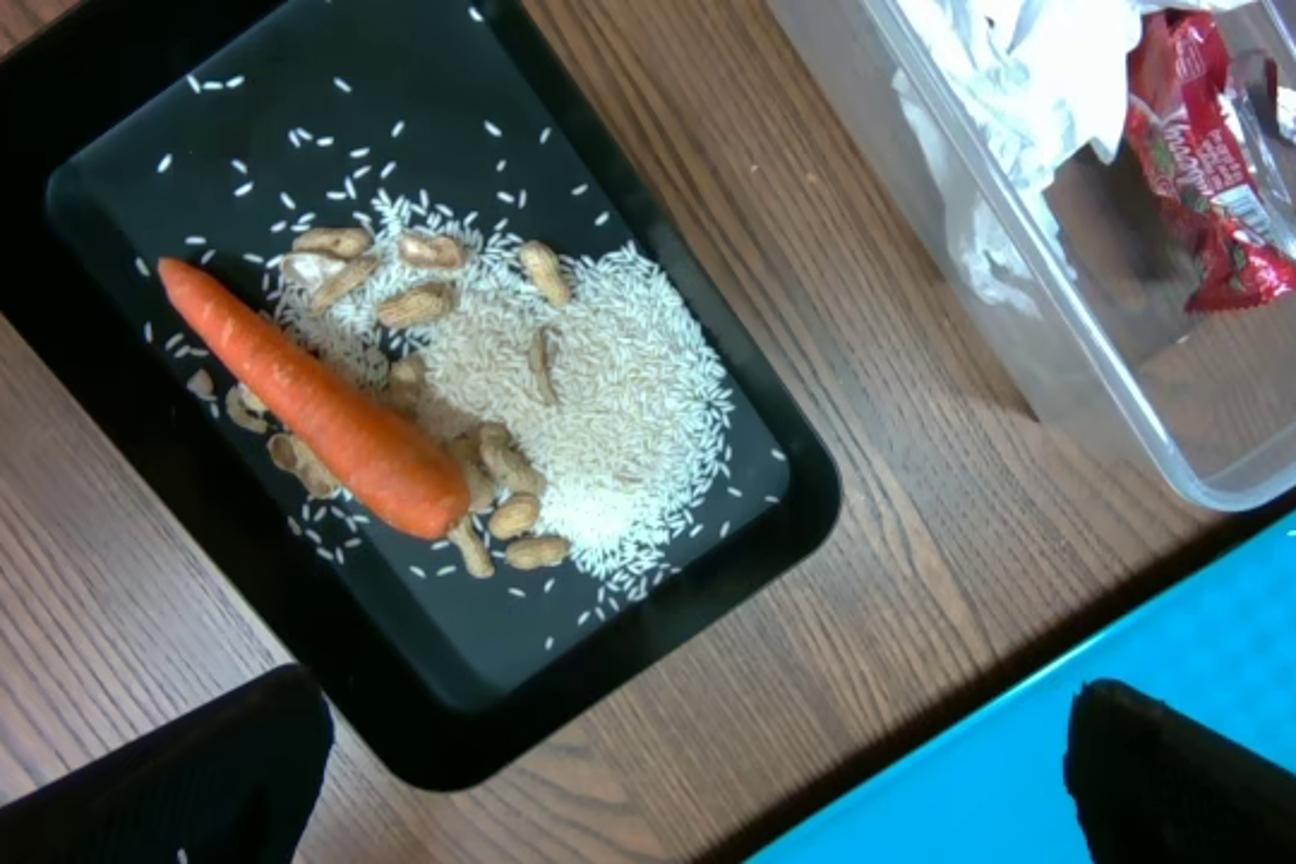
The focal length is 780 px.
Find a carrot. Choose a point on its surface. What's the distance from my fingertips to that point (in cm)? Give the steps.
Where the fingertips would meet: pixel (695, 710), depth ≈ 9.5 cm
Carrot: pixel (402, 476), depth ≈ 26.2 cm
Forward = object depth − fingertip depth = 26.2 − 9.5 = 16.7 cm
Right of the fingertips ≈ -10.0 cm
Down from the fingertips ≈ -2.0 cm
Distance = √(forward² + right² + down²) = √(16.7² + (-10.0)² + (-2.0)²) = 19.6 cm
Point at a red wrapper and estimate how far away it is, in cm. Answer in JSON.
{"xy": [1182, 135], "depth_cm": 25.3}
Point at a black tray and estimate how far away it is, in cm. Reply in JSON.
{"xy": [126, 46], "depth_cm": 25.1}
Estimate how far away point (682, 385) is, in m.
0.294
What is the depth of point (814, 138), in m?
0.290
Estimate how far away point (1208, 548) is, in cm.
32.3
